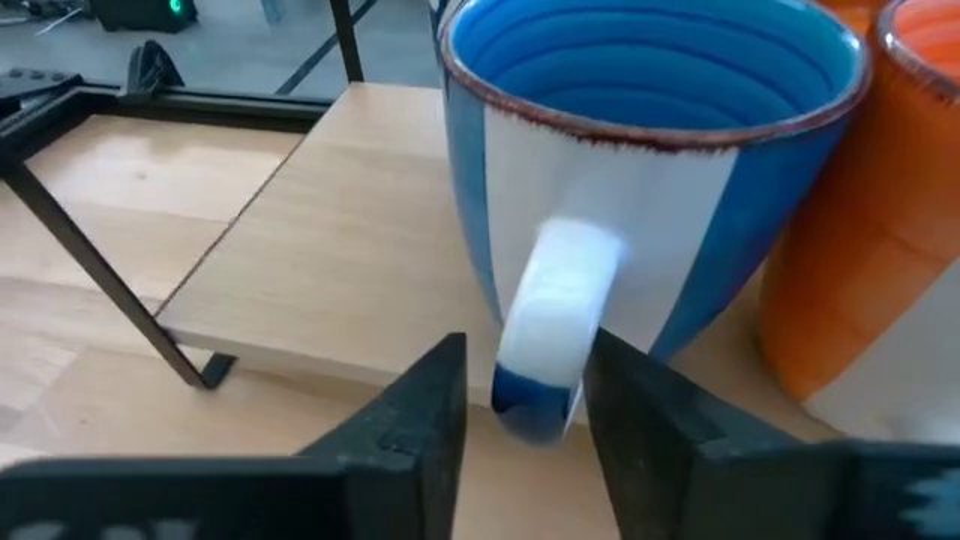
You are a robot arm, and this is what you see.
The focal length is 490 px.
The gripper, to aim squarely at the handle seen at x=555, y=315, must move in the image up.
